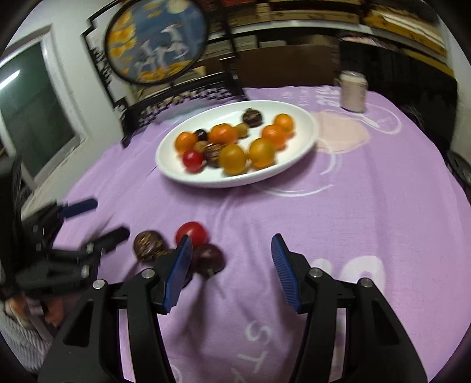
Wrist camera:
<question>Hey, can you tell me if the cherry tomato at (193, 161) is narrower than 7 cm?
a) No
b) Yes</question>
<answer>b</answer>
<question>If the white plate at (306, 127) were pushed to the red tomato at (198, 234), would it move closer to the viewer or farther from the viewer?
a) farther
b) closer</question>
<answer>b</answer>
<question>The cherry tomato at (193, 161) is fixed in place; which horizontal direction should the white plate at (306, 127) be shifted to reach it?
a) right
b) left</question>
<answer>b</answer>
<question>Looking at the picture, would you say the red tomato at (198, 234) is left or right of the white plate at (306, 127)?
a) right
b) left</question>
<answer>b</answer>
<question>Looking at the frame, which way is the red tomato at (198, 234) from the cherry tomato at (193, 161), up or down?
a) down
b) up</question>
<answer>a</answer>
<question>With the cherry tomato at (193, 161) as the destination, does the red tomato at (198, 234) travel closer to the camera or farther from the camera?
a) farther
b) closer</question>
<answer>a</answer>
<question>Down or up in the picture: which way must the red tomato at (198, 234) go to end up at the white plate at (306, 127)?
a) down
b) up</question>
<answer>b</answer>
